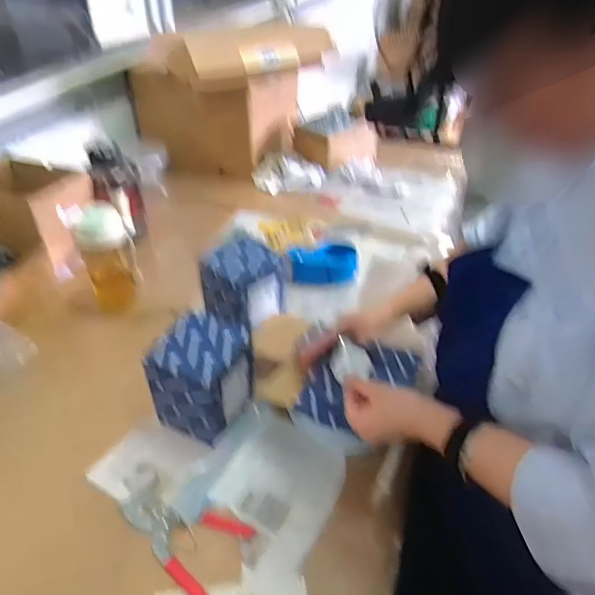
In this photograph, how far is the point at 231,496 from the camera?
0.60 meters

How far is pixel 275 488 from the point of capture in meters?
0.61

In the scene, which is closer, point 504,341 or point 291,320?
point 504,341

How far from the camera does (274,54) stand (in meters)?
1.07

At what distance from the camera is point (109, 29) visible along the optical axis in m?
1.19

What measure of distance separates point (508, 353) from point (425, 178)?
0.92m

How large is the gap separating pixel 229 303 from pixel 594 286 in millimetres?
530

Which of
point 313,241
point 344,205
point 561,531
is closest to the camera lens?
point 561,531

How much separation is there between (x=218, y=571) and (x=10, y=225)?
2.296 feet

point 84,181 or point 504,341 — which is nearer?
point 504,341

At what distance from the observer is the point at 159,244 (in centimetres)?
119.2

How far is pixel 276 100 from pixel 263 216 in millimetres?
390

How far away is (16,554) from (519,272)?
0.63 metres

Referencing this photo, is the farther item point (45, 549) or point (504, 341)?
point (45, 549)

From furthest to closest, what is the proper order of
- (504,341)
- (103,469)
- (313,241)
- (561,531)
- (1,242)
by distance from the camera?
(313,241) > (1,242) > (103,469) > (504,341) > (561,531)

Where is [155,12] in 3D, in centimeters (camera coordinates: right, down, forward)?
(-39.1, -78.6, 131.9)

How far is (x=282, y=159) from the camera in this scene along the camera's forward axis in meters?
1.30

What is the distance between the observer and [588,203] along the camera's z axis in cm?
44.2

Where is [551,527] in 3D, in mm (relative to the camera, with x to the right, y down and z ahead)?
(206, 187, 389)

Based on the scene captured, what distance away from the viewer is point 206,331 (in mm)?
657

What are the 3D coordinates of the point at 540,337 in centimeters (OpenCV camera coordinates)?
(21.9, 3.6, 43.0)

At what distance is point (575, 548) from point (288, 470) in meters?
0.34

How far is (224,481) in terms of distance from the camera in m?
0.61
